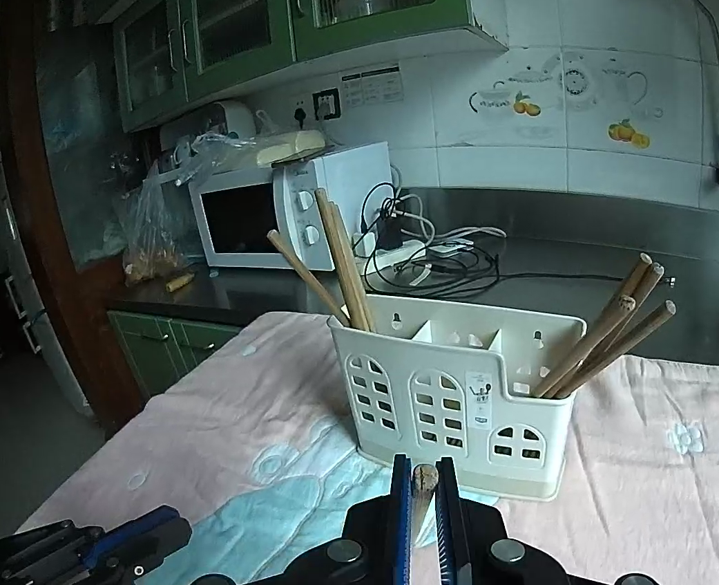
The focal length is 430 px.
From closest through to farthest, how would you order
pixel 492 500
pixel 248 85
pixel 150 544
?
pixel 150 544 < pixel 492 500 < pixel 248 85

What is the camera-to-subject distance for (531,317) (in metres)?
0.304

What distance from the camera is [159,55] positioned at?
3.299 feet

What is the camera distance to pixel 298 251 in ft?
3.006

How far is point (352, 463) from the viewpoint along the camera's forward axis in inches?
14.98

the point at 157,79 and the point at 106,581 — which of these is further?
the point at 157,79

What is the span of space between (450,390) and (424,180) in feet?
2.932

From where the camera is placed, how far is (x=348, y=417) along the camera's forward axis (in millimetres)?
447

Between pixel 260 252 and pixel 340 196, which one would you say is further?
pixel 260 252

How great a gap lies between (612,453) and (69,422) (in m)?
2.362

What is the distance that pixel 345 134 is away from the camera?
3.789ft

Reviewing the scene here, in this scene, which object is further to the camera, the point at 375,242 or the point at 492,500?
the point at 375,242

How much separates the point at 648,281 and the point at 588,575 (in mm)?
216

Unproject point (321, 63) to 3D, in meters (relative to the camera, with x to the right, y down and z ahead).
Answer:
(-0.101, -0.527, 0.877)

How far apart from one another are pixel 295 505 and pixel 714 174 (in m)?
1.042

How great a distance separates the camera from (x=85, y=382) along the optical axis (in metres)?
1.252

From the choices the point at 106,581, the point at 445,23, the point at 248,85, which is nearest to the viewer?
the point at 106,581

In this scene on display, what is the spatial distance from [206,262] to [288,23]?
27.01 inches

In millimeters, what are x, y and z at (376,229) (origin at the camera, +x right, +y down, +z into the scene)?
(35, -135, 904)

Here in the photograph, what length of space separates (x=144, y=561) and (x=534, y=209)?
1.017m

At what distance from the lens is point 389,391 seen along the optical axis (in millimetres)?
327

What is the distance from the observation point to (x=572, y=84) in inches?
31.80

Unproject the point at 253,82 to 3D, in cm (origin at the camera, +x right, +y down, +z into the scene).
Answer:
(-26.9, -51.8, 93.4)
